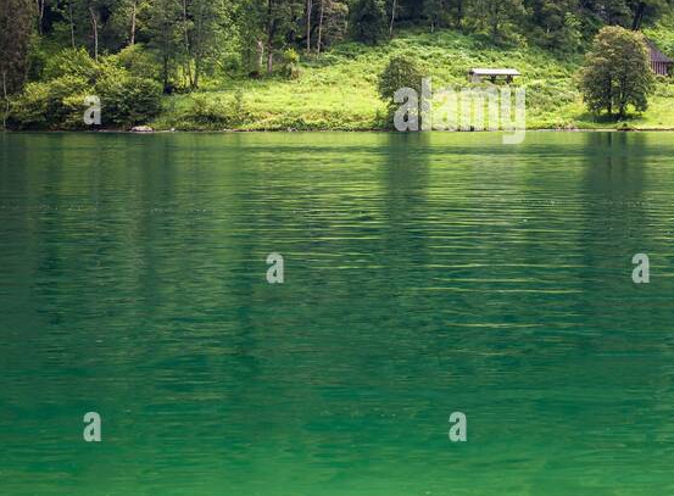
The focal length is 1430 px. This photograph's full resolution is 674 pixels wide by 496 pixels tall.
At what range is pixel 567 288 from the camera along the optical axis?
143ft

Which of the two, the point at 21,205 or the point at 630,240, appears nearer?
the point at 630,240

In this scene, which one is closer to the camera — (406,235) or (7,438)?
(7,438)

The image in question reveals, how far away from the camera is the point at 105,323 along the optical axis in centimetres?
3833

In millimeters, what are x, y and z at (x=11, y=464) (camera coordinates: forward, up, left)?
(24246, -3540, 5306)

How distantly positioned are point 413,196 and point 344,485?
5436 centimetres

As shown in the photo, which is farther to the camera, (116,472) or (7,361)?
(7,361)

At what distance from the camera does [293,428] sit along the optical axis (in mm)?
26815

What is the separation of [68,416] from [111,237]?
30149 mm

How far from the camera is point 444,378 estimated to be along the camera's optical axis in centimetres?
3093

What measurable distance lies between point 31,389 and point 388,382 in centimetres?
739

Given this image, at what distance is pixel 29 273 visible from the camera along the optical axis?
47.5 m

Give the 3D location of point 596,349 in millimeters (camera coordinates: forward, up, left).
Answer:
(33845, -2417, -6179)

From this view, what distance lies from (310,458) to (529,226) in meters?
38.1

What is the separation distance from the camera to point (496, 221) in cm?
6322

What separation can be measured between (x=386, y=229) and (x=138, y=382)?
29838 millimetres

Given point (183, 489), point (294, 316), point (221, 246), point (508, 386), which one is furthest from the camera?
point (221, 246)

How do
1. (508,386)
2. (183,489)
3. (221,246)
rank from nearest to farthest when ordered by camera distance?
(183,489)
(508,386)
(221,246)

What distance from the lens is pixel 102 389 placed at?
30325 millimetres

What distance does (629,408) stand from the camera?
2769cm

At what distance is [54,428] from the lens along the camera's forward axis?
26.9 metres

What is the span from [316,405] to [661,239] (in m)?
29.8

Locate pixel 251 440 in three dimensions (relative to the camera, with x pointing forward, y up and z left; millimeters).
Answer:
(25891, -3414, 1496)
